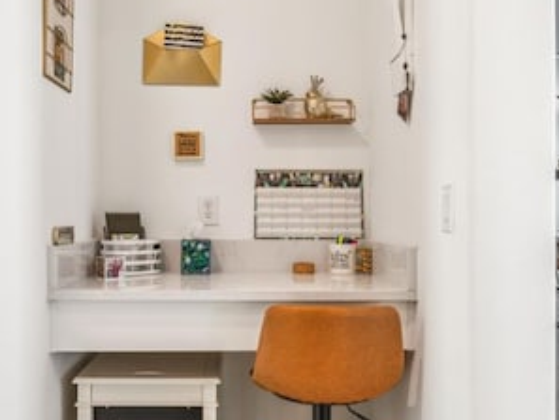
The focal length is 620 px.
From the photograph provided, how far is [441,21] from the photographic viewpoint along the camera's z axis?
5.58 feet

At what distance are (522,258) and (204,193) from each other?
142 centimetres

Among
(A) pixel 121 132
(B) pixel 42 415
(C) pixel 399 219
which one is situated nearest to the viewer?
(B) pixel 42 415

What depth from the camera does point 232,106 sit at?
2582 millimetres

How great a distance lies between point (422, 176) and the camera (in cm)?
188

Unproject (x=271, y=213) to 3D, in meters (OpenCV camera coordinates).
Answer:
(-0.03, 0.02, 2.58)

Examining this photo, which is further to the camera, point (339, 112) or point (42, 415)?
point (339, 112)

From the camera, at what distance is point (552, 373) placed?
1459 mm

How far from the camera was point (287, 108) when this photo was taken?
8.15 feet

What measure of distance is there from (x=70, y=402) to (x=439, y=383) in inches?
48.1

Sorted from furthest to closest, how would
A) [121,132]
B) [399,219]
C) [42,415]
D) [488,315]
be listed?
[121,132] → [399,219] → [42,415] → [488,315]

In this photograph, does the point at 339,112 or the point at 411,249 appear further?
the point at 339,112

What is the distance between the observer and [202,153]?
2.55 m

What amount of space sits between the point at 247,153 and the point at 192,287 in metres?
0.76

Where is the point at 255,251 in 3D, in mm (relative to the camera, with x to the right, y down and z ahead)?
(-105, 174, 2575)

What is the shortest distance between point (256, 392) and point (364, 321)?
3.17 ft

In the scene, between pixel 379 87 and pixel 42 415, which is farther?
pixel 379 87

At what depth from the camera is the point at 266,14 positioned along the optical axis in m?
2.60

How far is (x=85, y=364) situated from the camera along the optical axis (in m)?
2.18

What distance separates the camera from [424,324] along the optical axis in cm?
186

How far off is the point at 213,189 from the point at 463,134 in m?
1.26

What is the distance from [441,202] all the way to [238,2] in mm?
1378

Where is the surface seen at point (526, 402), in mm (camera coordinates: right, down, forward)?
(573, 449, 1459)
